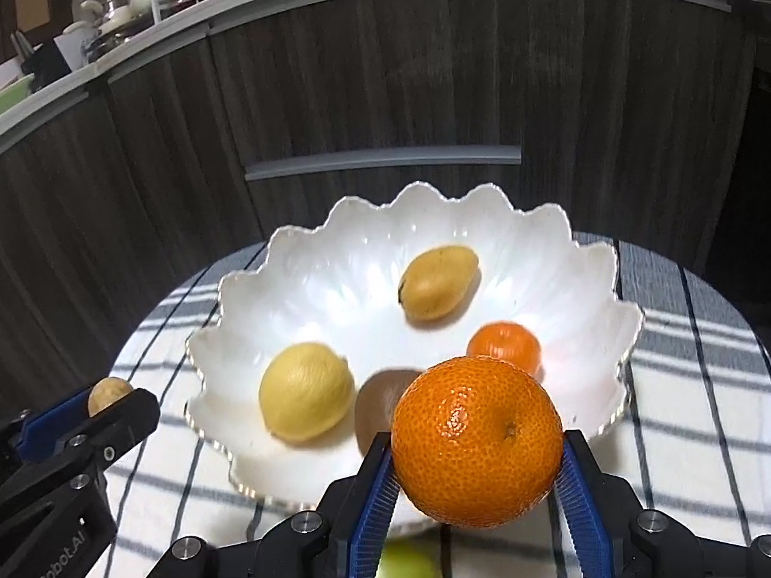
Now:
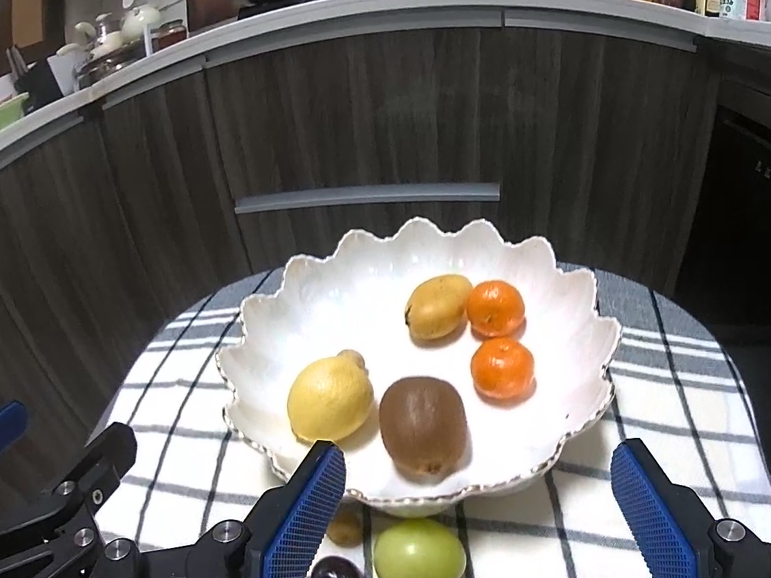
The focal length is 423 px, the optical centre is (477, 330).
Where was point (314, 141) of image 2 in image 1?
[324, 104]
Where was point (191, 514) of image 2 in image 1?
[167, 509]
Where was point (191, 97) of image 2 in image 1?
[196, 65]
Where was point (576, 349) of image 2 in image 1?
[590, 337]
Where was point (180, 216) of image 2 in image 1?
[190, 185]
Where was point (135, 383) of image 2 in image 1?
[124, 365]
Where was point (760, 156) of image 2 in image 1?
out of view
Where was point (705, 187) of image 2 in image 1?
[741, 156]
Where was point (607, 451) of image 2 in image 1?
[619, 462]
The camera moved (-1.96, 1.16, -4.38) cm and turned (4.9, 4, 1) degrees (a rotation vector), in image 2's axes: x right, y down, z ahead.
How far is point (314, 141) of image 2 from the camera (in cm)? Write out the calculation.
Same point in image 1: (324, 104)
Lens distortion: too large to triangulate
Depth ≈ 71.8 cm
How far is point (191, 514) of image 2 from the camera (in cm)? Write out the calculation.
Same point in image 1: (167, 509)
Lens distortion: too large to triangulate
Depth ≈ 22.6 cm
